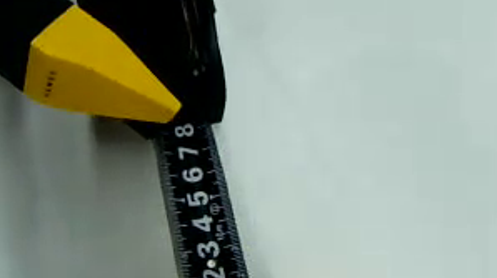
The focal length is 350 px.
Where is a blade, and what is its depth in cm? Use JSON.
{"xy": [200, 215], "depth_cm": 12.1}
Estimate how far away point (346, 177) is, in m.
0.142
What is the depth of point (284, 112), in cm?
15.5
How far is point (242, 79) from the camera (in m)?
0.163
